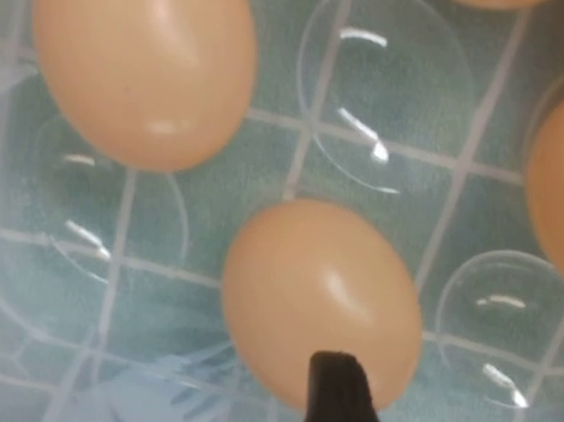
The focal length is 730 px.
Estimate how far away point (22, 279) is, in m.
0.202
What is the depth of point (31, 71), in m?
0.173
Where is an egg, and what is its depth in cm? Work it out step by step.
Pixel: (145, 42)
Endpoints: (40, 65), (256, 65)
Size in pixels = 256 - 40 = 216 px
Physical size: about 4.1 cm
Distance = focal length * physical size / size in pixels = 730 * 4.1 / 216 = 13.9 cm
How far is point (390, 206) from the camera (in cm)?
18.4
